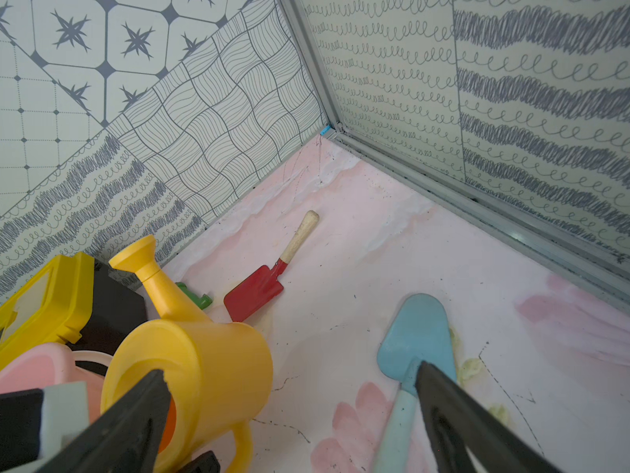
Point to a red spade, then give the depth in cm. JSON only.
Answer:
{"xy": [254, 293], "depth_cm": 42.3}

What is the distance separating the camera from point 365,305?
35.2 cm

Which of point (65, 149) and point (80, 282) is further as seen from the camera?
point (65, 149)

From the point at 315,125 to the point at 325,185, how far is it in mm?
220

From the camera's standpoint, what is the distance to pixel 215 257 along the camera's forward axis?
0.530m

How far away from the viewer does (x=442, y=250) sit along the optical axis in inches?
13.88

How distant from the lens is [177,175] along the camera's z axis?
54.2cm

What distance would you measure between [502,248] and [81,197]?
2.254 ft

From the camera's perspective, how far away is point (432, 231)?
1.222 ft

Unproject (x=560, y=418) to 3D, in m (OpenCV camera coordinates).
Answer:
(0.196, 0.137, 0.238)

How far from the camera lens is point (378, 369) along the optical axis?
12.09 inches

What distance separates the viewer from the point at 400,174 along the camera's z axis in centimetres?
48.1

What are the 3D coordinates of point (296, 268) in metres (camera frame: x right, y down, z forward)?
(-0.032, 0.048, 0.431)

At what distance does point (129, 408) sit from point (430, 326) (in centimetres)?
28.7

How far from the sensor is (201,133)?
0.525 metres

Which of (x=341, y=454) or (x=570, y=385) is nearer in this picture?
(x=570, y=385)

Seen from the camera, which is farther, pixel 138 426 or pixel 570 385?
pixel 570 385

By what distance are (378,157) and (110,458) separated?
0.526 meters
